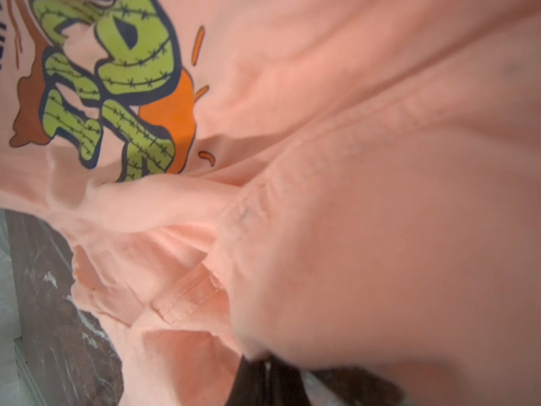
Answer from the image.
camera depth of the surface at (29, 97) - 168mm
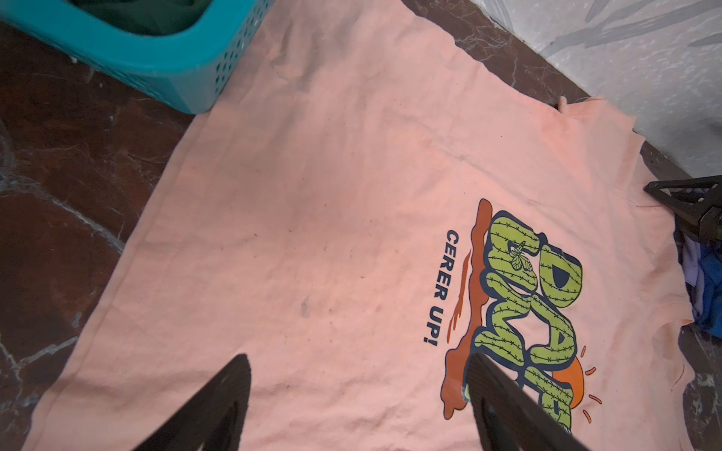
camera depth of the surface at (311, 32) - 238mm
